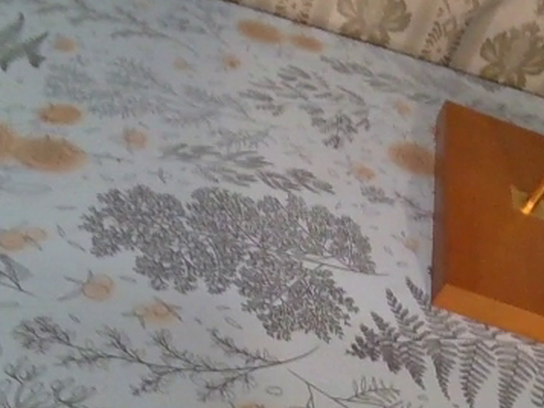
**Question:** quick q: the spot at (204, 212) under 40 centimetres from the cam? Write 1 for yes and 0 for no.
**Answer:** 1

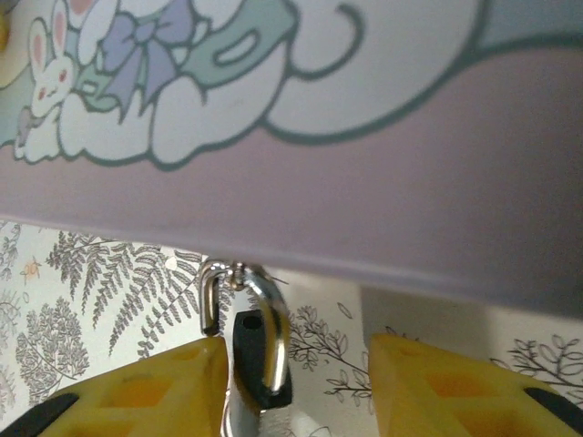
**Question:** quick q: the spot at (422, 339) under 20 centimetres from the cam? Write 1 for yes and 0 for no.
**Answer:** 1

